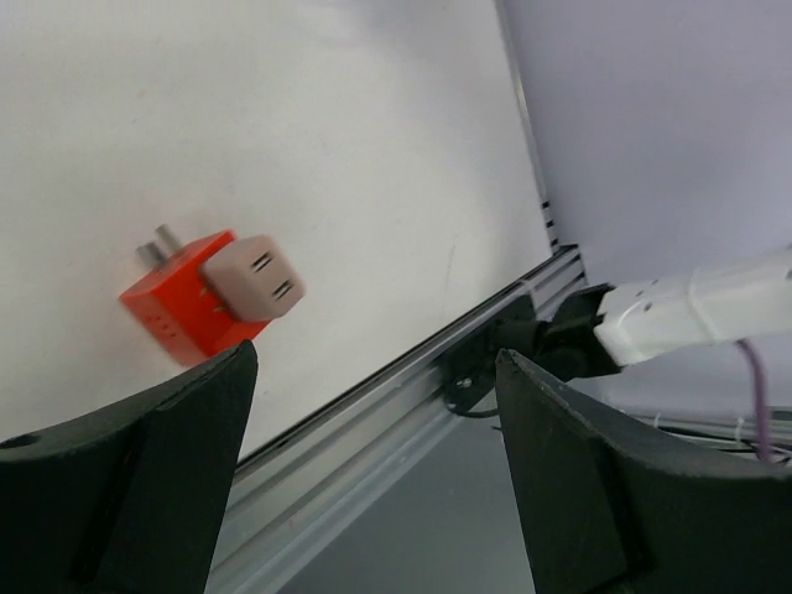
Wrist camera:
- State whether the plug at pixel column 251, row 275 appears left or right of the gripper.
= left
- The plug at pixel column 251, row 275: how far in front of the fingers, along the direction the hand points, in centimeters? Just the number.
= 7.8
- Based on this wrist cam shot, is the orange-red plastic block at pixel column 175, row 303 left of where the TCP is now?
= Yes
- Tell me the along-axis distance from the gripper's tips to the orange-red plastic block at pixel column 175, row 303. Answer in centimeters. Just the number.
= 7.7
